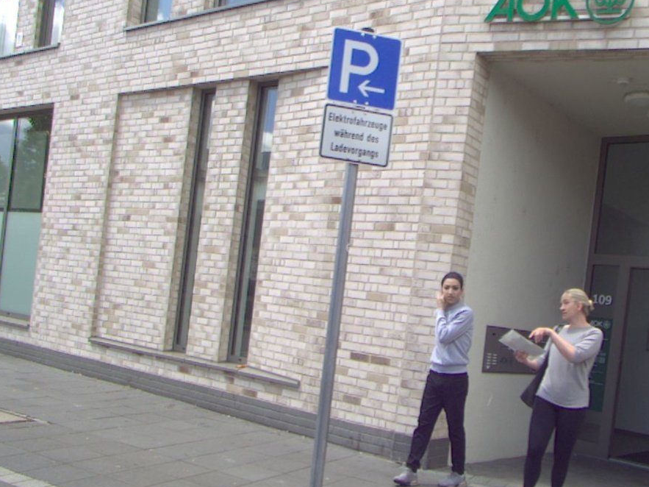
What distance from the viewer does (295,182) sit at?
26.5ft

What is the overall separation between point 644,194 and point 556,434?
6.35 metres

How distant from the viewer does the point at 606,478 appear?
23.6 ft

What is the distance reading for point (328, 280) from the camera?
7498 millimetres

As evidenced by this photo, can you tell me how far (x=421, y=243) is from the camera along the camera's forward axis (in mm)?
6830

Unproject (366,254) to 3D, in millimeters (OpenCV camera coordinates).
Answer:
(423, 107, 7245)

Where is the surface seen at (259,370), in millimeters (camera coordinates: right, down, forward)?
(-729, 1367, 8069)

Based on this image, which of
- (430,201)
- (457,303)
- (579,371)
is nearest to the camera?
(579,371)

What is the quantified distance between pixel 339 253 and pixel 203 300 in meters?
2.17

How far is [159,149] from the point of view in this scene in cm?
968

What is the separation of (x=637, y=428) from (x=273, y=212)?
22.2 feet

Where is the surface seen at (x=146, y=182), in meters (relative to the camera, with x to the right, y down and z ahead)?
(-2.31, -0.75, 9.75)

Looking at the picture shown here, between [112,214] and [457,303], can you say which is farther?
[112,214]

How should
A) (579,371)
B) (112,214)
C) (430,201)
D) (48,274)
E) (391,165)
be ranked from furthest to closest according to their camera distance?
1. (48,274)
2. (112,214)
3. (430,201)
4. (579,371)
5. (391,165)

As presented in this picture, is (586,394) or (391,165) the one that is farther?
(586,394)

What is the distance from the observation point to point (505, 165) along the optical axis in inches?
288

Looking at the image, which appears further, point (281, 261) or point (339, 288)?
point (281, 261)

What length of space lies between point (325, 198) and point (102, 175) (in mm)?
4028

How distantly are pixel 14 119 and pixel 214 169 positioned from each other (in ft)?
17.2

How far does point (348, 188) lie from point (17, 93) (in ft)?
23.2

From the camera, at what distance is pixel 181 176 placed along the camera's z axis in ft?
30.5

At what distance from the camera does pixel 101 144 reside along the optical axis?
34.1 feet

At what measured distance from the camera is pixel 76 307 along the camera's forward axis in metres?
10.3
